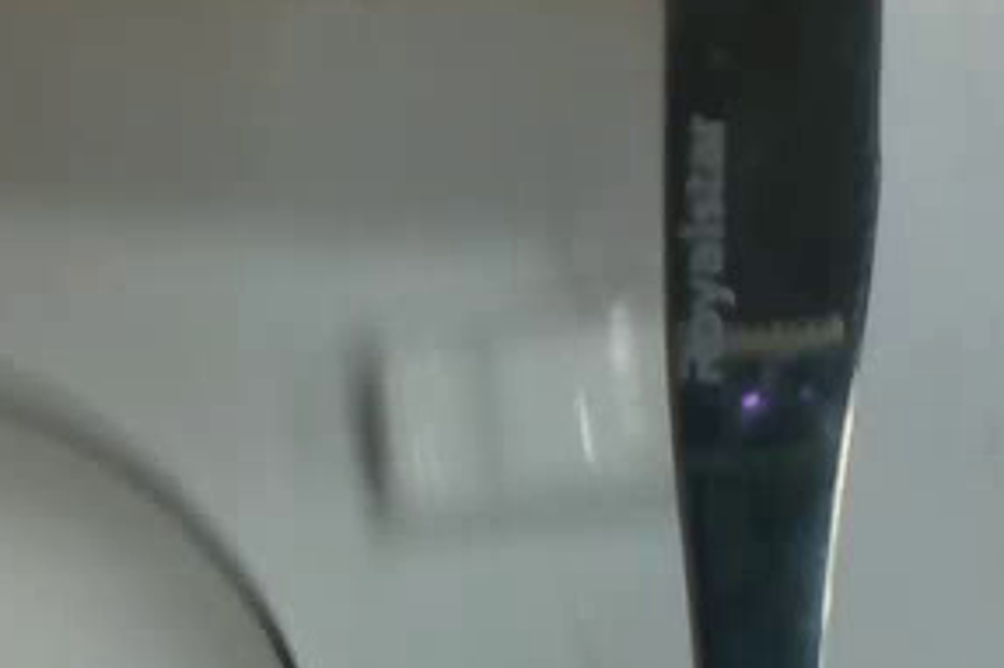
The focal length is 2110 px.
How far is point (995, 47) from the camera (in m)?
0.42
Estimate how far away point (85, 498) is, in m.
0.41
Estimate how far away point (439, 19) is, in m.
0.42
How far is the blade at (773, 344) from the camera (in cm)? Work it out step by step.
Actual span ≈ 1.5 cm
Edges: (669, 344), (858, 344)
Span in pixels = 858 - 669 = 189 px
Depth = focal length * actual span / span in pixels = 2110 * 1.5 / 189 = 16.7 cm
